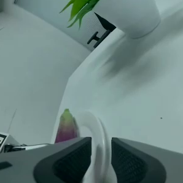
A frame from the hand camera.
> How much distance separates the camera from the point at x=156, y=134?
69 millimetres
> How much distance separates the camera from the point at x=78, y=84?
329 millimetres
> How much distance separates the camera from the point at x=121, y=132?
104 millimetres
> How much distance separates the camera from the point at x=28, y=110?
1059 millimetres
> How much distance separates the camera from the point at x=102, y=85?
189 millimetres
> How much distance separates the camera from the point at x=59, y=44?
1781 millimetres
